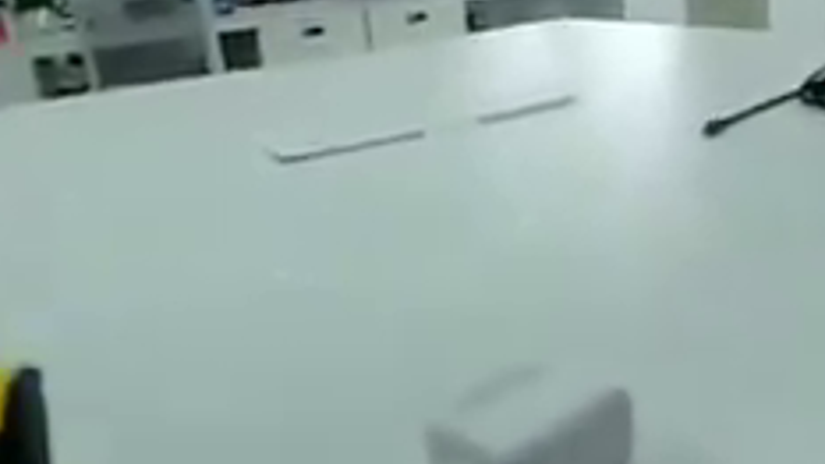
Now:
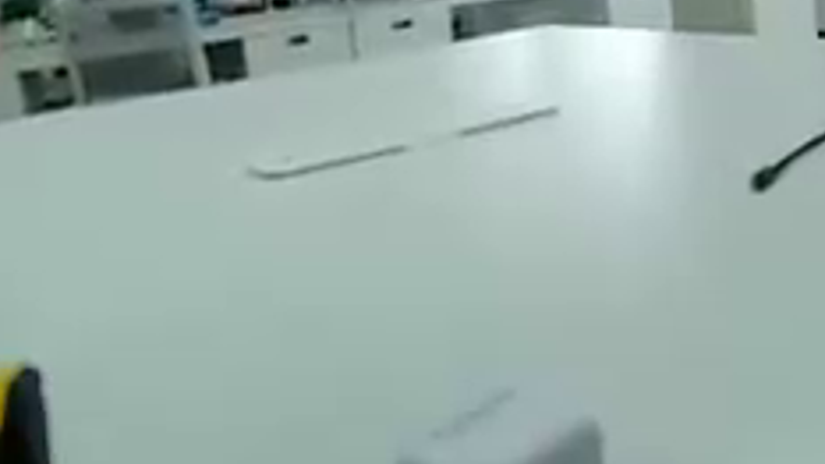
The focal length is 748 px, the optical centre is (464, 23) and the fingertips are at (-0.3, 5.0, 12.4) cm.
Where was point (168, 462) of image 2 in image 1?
[184, 439]
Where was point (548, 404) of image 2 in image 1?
[575, 377]
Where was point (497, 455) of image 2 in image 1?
[529, 421]
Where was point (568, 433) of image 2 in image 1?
[598, 401]
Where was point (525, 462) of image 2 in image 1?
[558, 427]
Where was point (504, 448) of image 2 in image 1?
[535, 414]
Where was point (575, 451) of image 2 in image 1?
[606, 418]
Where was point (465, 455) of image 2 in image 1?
[495, 422]
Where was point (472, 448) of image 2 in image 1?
[502, 416]
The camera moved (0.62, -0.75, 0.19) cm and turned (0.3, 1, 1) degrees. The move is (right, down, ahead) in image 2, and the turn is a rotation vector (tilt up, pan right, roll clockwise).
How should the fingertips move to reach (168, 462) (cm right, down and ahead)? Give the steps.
Match in image 1: (184, 439)
Lens distortion: too large to triangulate
Estimated depth ≈ 21.6 cm
Right of the camera ≈ -10.5 cm
Down from the camera ≈ 15.5 cm
Offset = (right, down, depth) − fingertips = (-10.5, 15.5, 21.6) − (-0.3, 5.0, 12.4) = (-10.2, 10.5, 9.2) cm
Would the fingertips close on that exact spot? no
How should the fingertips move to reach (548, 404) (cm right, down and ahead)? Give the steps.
Match in image 1: (575, 377)
Lens distortion: too large to triangulate
Estimated depth ≈ 18.2 cm
Right of the camera ≈ 2.2 cm
Down from the camera ≈ 10.3 cm
Offset = (right, down, depth) − fingertips = (2.2, 10.3, 18.2) − (-0.3, 5.0, 12.4) = (2.5, 5.3, 5.8) cm
Would the fingertips close on that exact spot? no
